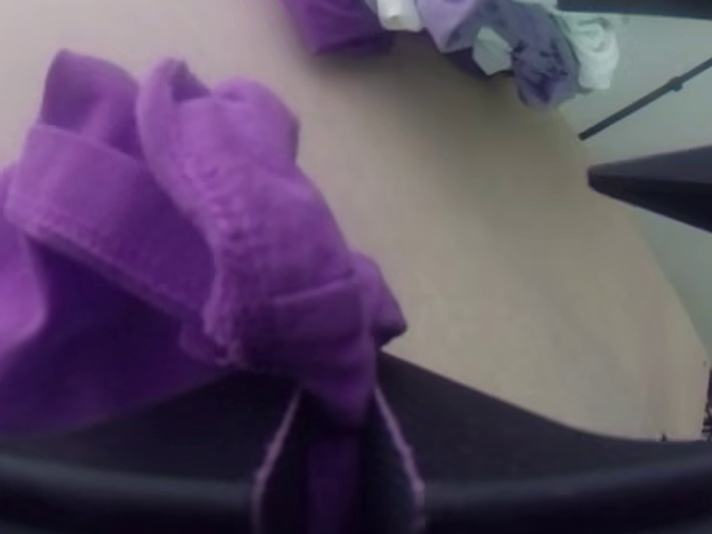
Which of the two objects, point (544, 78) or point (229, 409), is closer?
point (229, 409)

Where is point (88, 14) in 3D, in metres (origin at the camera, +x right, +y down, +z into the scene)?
(-0.148, -0.137, 0.265)

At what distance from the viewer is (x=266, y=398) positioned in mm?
77

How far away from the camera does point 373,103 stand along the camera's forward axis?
38.7 centimetres

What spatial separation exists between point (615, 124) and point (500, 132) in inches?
31.86

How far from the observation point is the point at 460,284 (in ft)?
1.251

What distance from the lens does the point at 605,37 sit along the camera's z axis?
1.298 feet

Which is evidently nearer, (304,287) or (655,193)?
(304,287)

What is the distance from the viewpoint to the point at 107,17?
274 millimetres

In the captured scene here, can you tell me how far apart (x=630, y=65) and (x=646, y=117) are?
12.2 centimetres

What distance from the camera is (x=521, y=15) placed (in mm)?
354

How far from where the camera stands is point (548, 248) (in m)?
0.466

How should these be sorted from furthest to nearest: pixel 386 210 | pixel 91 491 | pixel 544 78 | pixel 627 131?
pixel 627 131
pixel 544 78
pixel 386 210
pixel 91 491

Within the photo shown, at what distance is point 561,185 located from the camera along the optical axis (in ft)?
1.706

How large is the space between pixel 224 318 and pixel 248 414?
0.69 inches

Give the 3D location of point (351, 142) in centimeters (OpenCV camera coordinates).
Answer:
(-0.2, -8.0, 36.1)

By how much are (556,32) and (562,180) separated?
0.594 feet

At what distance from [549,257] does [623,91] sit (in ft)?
2.691

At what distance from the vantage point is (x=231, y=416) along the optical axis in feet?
0.220

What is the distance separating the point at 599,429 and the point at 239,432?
44.9cm

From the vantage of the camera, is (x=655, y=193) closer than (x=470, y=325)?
Yes

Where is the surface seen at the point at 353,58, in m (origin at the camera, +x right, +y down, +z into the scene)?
(-0.001, -0.149, 0.388)

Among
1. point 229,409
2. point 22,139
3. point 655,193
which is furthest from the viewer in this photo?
point 22,139
